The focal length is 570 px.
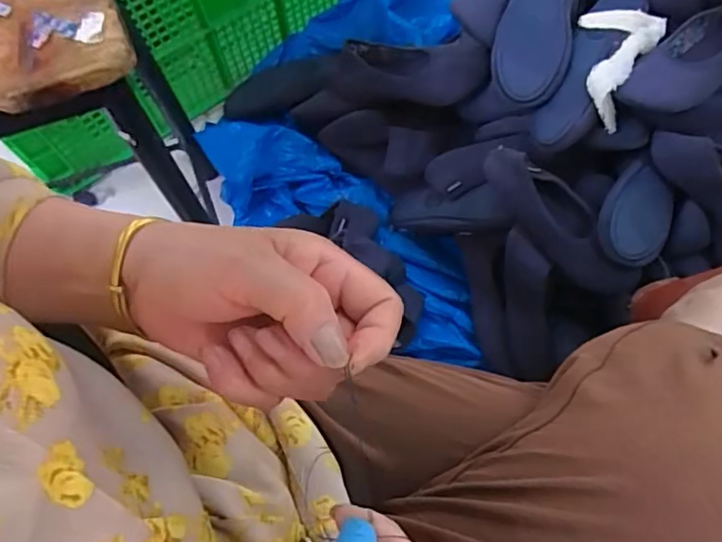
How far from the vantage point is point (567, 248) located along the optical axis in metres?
0.743

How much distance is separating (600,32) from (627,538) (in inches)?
27.41

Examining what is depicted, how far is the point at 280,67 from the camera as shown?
107.8 cm

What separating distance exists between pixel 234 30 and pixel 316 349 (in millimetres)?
996

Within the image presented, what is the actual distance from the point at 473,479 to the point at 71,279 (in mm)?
228

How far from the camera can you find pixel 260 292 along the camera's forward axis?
235 mm

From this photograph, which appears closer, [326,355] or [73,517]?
[73,517]

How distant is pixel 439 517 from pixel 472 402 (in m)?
0.086

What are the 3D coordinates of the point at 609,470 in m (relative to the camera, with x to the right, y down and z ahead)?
(0.123, 0.099, 0.264)

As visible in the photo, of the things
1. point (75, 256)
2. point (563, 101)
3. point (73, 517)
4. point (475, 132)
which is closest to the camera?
point (73, 517)

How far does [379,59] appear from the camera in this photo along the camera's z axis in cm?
94.2

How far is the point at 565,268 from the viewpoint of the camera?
0.756 meters

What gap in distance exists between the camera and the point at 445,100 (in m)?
0.883

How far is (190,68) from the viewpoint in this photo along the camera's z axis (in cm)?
106.0

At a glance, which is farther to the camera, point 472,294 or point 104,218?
point 472,294

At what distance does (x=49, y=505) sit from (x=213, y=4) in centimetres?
94.8

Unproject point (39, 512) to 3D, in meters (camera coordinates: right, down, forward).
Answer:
(-0.096, 0.074, 0.183)

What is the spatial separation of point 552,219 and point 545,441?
1.659ft

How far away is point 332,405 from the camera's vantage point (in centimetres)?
36.0

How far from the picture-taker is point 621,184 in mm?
741

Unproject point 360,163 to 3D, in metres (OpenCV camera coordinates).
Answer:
(0.006, -0.184, 1.001)

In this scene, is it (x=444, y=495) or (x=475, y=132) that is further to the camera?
(x=475, y=132)

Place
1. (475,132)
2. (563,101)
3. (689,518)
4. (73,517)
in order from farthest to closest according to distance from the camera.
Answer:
(475,132) > (563,101) > (689,518) > (73,517)
